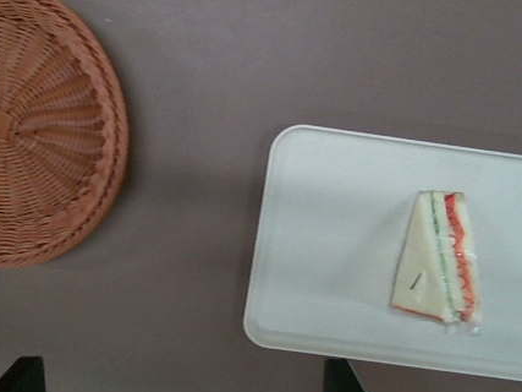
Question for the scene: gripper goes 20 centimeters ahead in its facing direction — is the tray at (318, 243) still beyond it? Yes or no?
yes

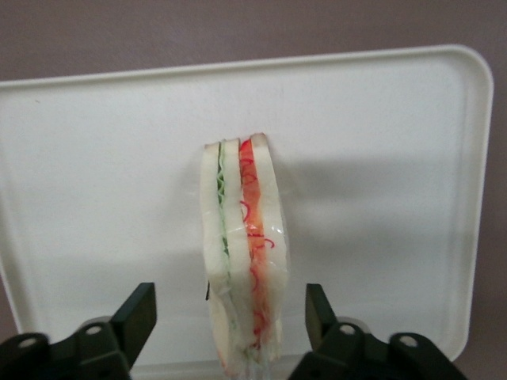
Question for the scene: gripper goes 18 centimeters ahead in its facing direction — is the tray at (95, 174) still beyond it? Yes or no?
no

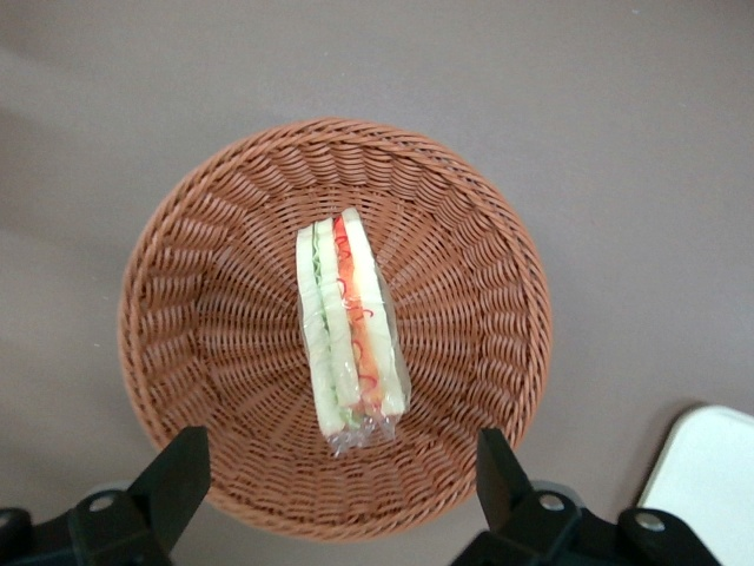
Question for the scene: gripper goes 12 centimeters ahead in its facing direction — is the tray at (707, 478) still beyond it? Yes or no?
yes

